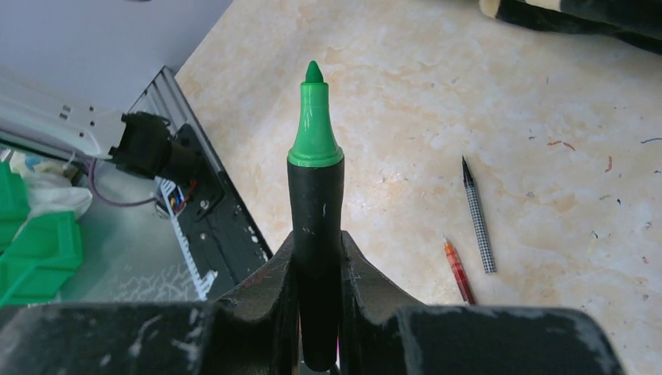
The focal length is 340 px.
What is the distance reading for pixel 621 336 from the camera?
0.26m

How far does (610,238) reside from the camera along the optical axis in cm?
27.6

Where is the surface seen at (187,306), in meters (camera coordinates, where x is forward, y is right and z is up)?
(0.035, -0.015, -0.012)

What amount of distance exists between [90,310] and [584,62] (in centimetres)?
41.6

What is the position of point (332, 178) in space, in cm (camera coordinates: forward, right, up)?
(9.0, 0.0, 0.3)

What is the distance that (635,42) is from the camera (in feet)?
0.92

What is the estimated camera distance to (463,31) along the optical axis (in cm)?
39.5

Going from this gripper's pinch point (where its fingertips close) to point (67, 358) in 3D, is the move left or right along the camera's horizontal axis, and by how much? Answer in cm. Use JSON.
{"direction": "left", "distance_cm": 2.1}

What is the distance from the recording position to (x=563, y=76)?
327 millimetres

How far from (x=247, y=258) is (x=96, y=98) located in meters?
0.54

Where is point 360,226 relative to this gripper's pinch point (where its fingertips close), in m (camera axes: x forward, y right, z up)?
(0.247, 0.038, -0.023)

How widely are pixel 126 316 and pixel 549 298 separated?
33.7 cm

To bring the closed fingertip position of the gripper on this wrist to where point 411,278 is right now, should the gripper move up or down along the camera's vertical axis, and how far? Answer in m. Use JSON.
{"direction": "down", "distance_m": 0.071}

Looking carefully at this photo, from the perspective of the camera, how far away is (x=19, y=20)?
57.0 cm

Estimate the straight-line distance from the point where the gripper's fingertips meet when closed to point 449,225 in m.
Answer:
0.23

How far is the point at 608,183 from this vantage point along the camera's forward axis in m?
0.29

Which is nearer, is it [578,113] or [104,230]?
[578,113]

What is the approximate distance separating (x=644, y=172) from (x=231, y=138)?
20.30 inches

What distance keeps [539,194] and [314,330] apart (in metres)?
0.28

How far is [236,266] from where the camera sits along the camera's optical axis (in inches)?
18.63

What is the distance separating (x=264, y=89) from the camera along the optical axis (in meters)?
0.55

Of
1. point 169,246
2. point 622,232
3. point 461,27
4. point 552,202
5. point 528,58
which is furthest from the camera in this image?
point 169,246

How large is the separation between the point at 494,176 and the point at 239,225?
0.34 meters

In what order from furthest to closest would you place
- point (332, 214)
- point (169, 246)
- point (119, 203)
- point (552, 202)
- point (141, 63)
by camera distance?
point (141, 63), point (119, 203), point (169, 246), point (552, 202), point (332, 214)

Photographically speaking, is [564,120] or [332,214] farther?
[564,120]

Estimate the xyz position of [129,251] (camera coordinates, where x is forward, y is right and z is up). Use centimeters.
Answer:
(61.2, -36.9, -11.2)

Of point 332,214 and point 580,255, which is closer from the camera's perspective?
point 332,214
